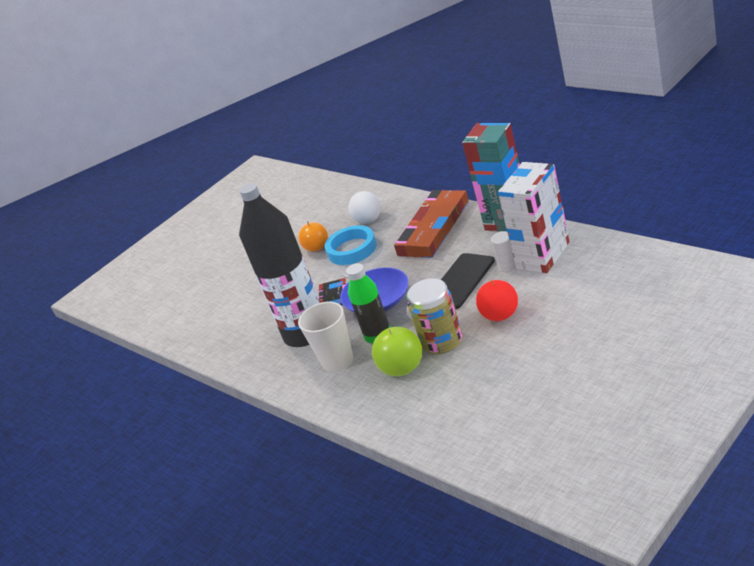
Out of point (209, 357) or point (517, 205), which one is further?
point (209, 357)

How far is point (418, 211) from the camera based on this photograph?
2048mm

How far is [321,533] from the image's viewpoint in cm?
234.4

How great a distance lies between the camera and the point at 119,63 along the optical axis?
421.5 centimetres

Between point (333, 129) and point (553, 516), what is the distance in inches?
110.47

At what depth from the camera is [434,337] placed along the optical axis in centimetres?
169.4

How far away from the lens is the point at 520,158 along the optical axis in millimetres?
3442

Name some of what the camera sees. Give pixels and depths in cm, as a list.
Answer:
- bottle (366, 303): 174.2 cm

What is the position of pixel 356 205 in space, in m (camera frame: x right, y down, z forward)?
(-0.042, -0.155, 2.080)

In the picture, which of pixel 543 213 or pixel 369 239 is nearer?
pixel 543 213

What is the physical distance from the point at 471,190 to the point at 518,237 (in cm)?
157.8

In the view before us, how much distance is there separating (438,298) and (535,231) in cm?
23.5

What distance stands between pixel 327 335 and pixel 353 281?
0.342ft

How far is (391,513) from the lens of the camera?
233.5 centimetres

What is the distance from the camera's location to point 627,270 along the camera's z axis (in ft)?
5.782

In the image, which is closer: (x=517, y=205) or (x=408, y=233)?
(x=517, y=205)

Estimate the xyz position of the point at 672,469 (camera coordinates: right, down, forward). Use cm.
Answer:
(39.9, 25.1, 139.3)

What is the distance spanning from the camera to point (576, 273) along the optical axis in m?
1.797
